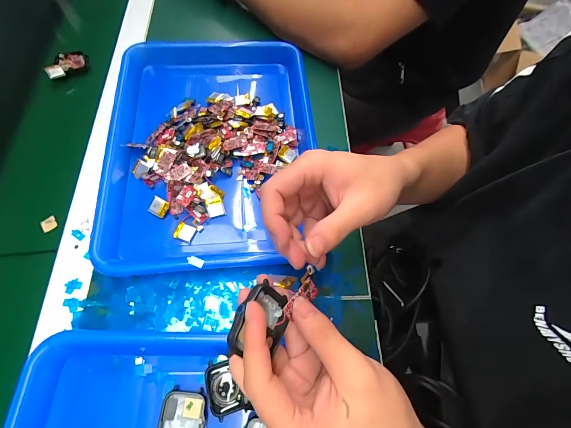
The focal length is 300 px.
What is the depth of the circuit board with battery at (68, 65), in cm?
43.5
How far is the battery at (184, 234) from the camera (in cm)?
34.1
